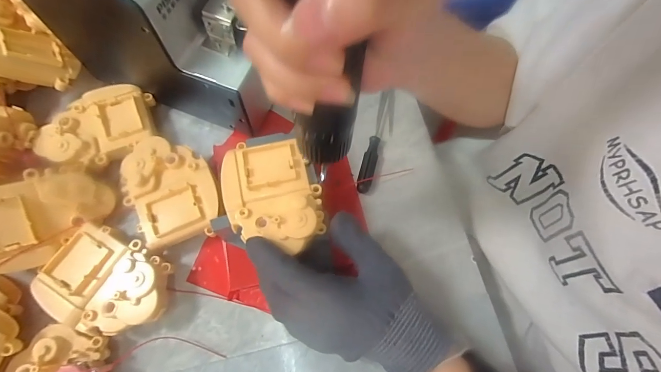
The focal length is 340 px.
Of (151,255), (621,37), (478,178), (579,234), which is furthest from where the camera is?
(478,178)

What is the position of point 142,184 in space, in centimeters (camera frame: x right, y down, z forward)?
(-16.3, -0.1, 29.2)

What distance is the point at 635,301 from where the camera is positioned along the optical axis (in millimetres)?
210

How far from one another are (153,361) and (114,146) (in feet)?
0.62

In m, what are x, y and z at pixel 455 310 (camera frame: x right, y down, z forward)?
(0.108, 0.107, 0.291)

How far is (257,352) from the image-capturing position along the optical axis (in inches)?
11.01

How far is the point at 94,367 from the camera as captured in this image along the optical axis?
24.6 centimetres

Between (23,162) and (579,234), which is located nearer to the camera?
(579,234)

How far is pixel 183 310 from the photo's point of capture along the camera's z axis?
11.39 inches

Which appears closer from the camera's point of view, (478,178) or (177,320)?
(177,320)

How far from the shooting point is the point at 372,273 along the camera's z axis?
9.55 inches

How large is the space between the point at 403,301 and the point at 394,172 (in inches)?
5.31

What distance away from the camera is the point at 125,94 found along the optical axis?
1.065 feet

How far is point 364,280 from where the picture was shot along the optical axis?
239 mm

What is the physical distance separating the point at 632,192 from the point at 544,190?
3.61 inches

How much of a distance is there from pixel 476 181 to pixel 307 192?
0.20 metres

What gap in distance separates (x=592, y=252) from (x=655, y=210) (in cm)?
4.8

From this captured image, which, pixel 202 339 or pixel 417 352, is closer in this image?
pixel 417 352

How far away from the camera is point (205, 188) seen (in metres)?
0.30

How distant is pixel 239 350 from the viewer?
0.918ft

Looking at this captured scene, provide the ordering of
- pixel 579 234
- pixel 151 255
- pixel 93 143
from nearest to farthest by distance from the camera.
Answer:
pixel 579 234 → pixel 151 255 → pixel 93 143

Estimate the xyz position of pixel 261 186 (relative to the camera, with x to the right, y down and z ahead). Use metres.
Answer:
(-0.054, 0.000, 0.267)

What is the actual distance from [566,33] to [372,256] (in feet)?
0.65
